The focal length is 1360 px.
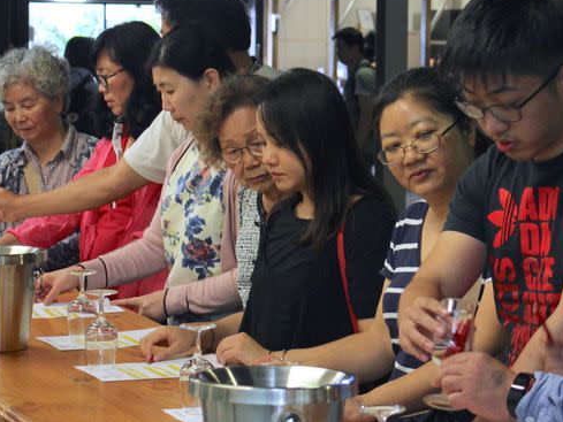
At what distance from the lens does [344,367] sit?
309 centimetres

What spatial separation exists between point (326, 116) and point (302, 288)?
0.43m

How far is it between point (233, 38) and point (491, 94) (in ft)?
7.23

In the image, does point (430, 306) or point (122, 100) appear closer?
point (430, 306)

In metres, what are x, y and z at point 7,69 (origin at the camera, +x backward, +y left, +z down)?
(-5.64, 1.13, -0.58)

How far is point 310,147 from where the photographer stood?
3372mm

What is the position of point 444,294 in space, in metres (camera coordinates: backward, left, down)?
(-2.75, -0.33, 0.17)

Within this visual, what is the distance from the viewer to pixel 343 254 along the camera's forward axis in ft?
10.9

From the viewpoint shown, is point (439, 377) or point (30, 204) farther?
point (30, 204)

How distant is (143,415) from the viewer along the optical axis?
9.42 ft

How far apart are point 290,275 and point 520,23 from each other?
108 cm

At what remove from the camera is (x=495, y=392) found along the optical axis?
85.6 inches

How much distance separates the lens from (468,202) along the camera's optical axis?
9.08 ft

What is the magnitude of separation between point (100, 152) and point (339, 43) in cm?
640

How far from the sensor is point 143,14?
16782 mm

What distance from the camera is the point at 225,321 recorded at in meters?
3.69

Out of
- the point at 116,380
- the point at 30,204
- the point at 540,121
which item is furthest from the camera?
the point at 30,204

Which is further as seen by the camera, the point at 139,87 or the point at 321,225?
the point at 139,87

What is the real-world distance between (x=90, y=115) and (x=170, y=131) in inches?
186

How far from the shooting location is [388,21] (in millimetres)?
6160

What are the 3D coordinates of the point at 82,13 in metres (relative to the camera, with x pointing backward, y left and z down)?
(-16.35, 2.39, -2.37)

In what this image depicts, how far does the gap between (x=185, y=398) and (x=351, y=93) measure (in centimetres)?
868

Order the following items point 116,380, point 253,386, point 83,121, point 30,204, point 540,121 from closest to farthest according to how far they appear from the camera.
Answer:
point 253,386, point 540,121, point 116,380, point 30,204, point 83,121
